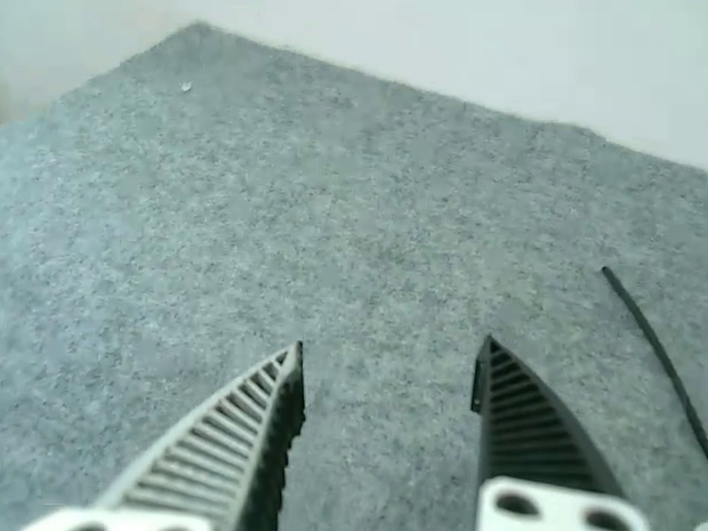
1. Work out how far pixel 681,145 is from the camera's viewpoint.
36.9 centimetres
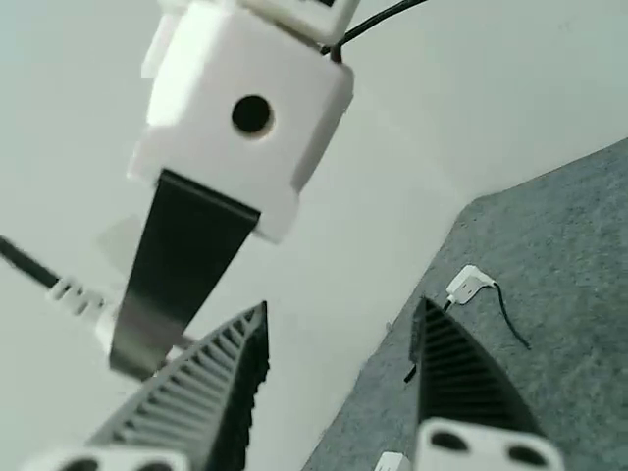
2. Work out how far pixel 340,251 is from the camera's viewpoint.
70.4 centimetres
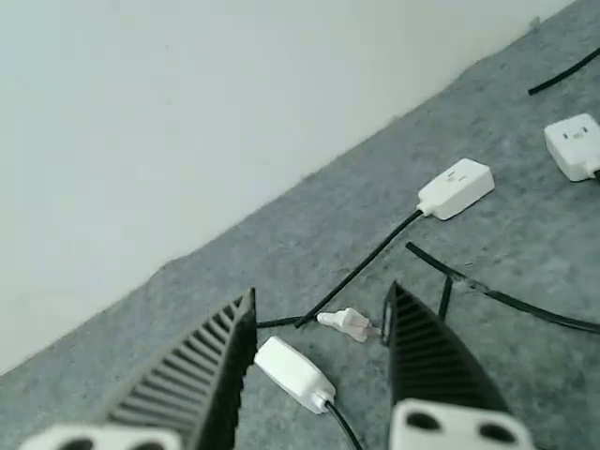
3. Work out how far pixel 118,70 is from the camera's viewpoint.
39.3 centimetres
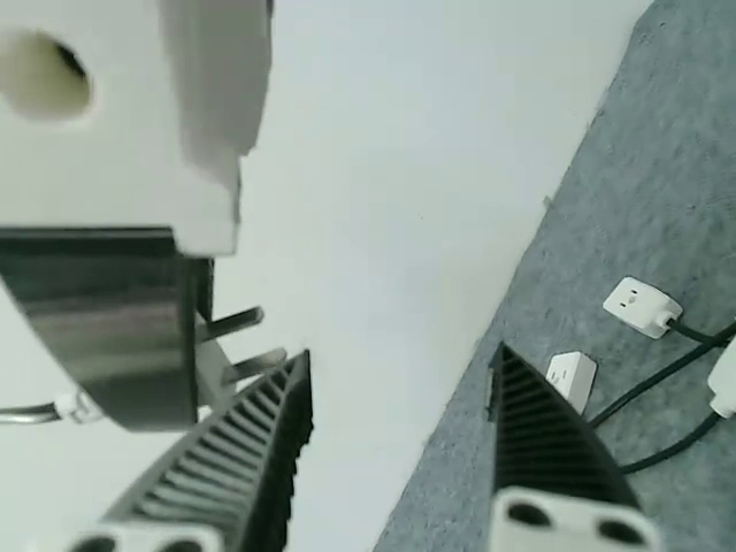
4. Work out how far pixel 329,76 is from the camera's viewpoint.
56.5 centimetres
